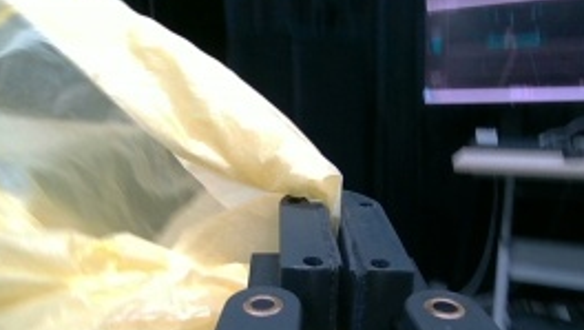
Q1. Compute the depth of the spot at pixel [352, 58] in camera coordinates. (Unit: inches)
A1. 75.0 in

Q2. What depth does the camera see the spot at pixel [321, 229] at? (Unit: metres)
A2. 0.094 m

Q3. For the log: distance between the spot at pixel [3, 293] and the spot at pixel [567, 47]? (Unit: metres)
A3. 1.779 m

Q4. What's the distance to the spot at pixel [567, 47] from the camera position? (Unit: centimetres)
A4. 156.5 cm

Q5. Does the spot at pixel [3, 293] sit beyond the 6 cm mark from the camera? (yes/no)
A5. Yes

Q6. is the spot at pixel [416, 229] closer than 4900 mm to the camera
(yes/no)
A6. Yes

